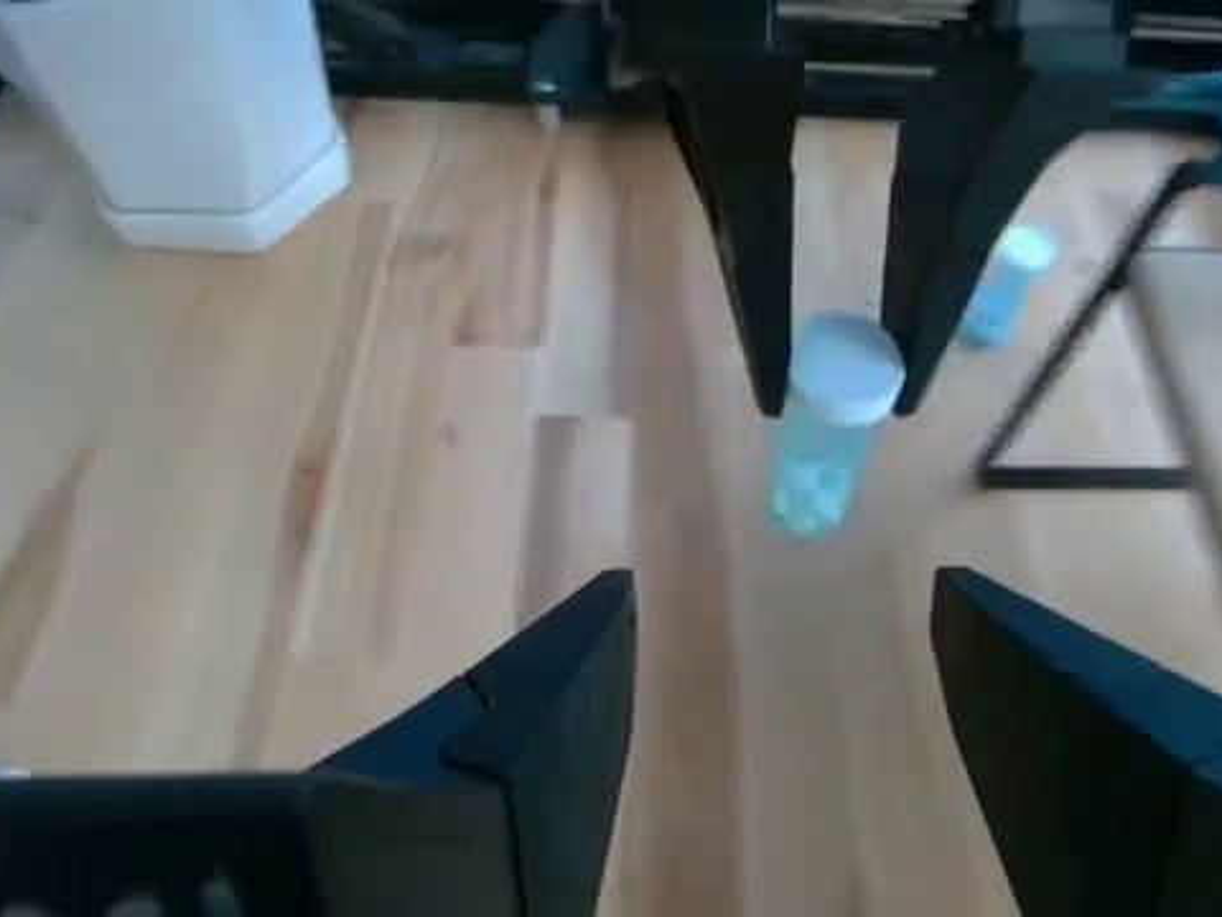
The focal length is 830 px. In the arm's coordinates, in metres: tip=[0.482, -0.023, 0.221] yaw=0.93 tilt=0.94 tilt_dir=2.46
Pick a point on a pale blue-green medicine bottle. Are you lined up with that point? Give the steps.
Pale blue-green medicine bottle: at (818, 457)
Going straight down, the gripper lands at: (704, 850)
Offset right in the picture ≈ 0.017 m
Offset up in the picture ≈ 0.064 m
Picture right, in the arm's axes = (cos(yaw), sin(yaw)) = (cos(0.93), sin(0.93)) = (0.598, 0.802)
Picture up, in the arm's axes = (-sin(yaw), cos(yaw)) = (-0.802, 0.598)
Move = offset right × picture right + offset up × picture up = 0.017 × (0.598, 0.802) + 0.064 × (-0.802, 0.598) = (-0.041, 0.052) m
New position = tip + move = (0.482, -0.023) + (-0.041, 0.052) = (0.441, 0.029) m
Length of the move = √((-0.041)² + 0.052²) = 0.066 m
Lined up (within 0.02 m)? 0.066 ≥ 0.02, so no
